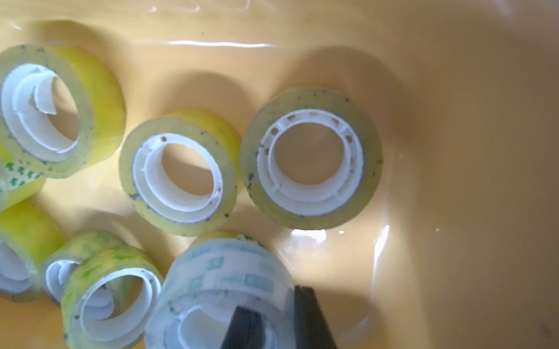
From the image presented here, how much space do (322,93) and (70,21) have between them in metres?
0.100

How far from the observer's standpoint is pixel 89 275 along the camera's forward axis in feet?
0.352

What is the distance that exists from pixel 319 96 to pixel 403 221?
58 millimetres

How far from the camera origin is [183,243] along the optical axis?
0.128 metres

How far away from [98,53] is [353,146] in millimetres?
103

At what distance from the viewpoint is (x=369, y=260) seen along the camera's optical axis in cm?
11.7

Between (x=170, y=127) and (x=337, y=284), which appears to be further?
(x=337, y=284)

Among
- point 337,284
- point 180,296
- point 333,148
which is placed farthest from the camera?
point 337,284

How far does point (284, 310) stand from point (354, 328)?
63 millimetres

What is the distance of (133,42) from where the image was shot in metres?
0.098

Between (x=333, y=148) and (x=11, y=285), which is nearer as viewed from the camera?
(x=333, y=148)

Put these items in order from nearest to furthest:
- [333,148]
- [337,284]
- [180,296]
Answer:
[180,296]
[333,148]
[337,284]

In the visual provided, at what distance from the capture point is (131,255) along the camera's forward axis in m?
0.118

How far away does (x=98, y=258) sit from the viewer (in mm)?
113

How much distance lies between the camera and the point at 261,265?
0.086 meters

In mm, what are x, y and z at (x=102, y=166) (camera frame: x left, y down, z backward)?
(83, -4, -120)

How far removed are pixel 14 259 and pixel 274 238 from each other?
13.7cm

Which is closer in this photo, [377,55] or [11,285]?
[377,55]

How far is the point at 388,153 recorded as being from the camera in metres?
0.101

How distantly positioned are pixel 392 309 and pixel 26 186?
17.1 cm

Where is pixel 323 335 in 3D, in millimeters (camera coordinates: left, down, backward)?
(-12, 40, -75)

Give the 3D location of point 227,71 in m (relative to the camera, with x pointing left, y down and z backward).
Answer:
(0.020, -0.036, -0.098)

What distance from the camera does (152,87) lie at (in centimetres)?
10.4
